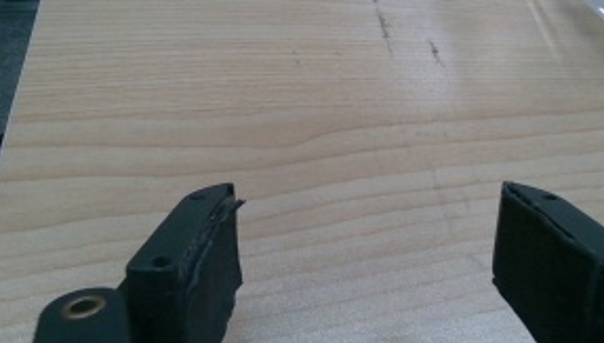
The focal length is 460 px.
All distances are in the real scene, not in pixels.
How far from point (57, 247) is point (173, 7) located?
116 mm

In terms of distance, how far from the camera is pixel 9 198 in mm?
140

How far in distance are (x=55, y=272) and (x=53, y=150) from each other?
4.4 cm

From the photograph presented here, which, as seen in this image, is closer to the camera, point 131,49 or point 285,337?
point 285,337

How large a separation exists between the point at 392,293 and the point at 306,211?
0.122 ft

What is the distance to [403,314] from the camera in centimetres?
12.9

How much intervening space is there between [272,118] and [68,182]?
0.231 feet

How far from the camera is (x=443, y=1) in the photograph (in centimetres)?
22.3

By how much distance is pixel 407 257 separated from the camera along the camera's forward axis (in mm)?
140

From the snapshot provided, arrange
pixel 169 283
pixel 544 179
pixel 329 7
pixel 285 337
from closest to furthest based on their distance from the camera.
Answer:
pixel 169 283 < pixel 285 337 < pixel 544 179 < pixel 329 7

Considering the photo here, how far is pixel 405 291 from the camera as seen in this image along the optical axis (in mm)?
134

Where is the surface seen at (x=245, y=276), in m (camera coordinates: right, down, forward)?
(-0.016, 0.031, 0.132)

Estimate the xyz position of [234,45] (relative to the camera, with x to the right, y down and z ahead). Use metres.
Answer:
(-0.027, -0.052, 0.190)

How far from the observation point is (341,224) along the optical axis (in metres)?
0.145

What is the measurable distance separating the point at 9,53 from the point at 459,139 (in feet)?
3.647

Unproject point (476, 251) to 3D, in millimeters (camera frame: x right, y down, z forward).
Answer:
(56, 26, 143)

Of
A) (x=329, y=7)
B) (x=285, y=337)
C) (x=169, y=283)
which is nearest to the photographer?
(x=169, y=283)

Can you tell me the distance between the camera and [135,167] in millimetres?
151

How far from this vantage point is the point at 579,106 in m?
0.188

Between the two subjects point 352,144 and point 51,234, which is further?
point 352,144

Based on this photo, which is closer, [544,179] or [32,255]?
[32,255]

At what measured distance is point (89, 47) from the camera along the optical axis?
0.181 meters

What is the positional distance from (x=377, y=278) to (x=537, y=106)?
108 mm
